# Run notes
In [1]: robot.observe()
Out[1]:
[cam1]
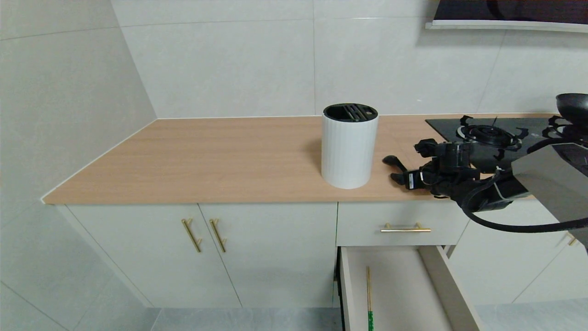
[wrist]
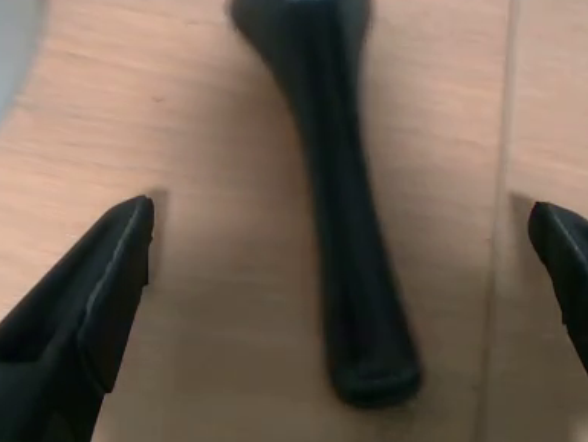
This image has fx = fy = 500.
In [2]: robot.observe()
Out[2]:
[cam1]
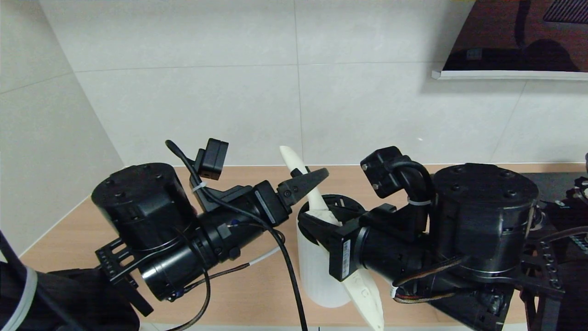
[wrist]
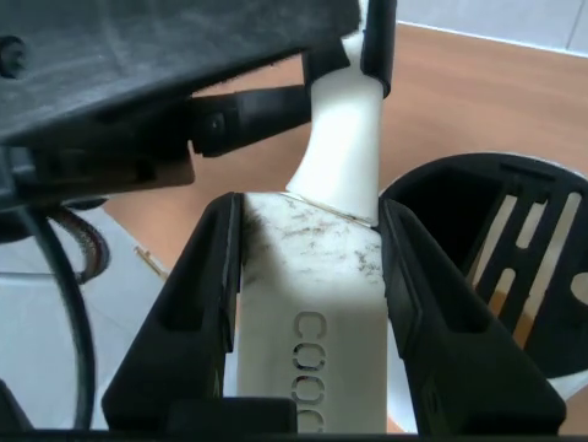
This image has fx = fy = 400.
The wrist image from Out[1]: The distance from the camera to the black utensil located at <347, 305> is 0.131m.
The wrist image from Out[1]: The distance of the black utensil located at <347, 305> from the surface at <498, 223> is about 0.054m.
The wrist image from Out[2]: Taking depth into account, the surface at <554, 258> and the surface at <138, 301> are 1.247m apart.
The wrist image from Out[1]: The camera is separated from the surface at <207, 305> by 0.144m.
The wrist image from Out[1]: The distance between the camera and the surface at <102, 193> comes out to 0.157m.
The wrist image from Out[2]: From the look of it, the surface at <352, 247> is 0.121m from the camera.
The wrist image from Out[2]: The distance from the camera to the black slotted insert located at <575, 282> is 0.210m.
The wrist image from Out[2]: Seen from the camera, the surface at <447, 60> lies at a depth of 0.674m.
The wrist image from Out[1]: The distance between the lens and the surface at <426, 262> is 0.145m.
